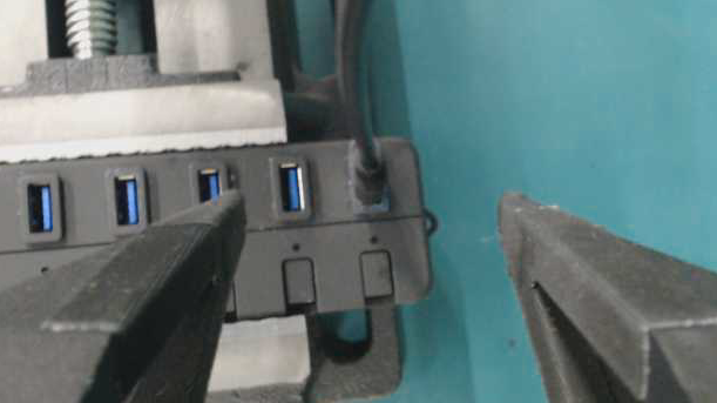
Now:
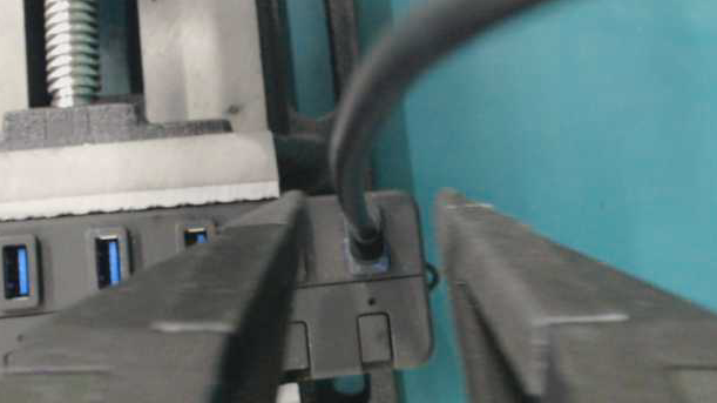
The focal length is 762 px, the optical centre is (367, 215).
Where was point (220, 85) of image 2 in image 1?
[229, 42]
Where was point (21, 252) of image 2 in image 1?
[45, 190]
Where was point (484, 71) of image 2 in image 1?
[479, 36]
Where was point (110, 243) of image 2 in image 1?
[129, 183]
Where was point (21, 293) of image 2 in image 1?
[45, 228]
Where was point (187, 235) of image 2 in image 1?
[200, 176]
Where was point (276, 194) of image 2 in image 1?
[283, 140]
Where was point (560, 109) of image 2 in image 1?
[552, 73]
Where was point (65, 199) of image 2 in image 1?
[84, 141]
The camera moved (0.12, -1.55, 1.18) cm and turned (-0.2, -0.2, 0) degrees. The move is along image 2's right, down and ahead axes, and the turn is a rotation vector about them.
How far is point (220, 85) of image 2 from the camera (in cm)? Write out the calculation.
Match in image 1: (229, 42)
Lens distortion: small
With the camera's turn undone = (229, 42) rotated by (0.2, 0.2, 0) degrees = (232, 39)
Shift in y = 39 - 85 = -46 px
Pixels from centre = 39 - 215 = -176 px
Depth = (focal length * move down - pixels from centre * move ahead) / shift = (762 * (-1.55) - (-176) * 1.18) / (-46) = (-1181.1 - (-207.68)) / (-46) = -973.42 / (-46) = 21.2 cm
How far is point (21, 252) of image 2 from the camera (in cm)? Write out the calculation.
Match in image 1: (45, 190)
Lens distortion: small
With the camera's turn undone = (45, 190) rotated by (0.2, 0.2, 0) degrees = (48, 187)
Shift in y = 187 - 252 = -65 px
Pixels from centre = 187 - 215 = -28 px
Depth = (focal length * move down - pixels from centre * move ahead) / shift = (762 * (-1.55) - (-28) * 1.18) / (-65) = (-1181.1 - (-33.04)) / (-65) = -1148.06 / (-65) = 17.7 cm
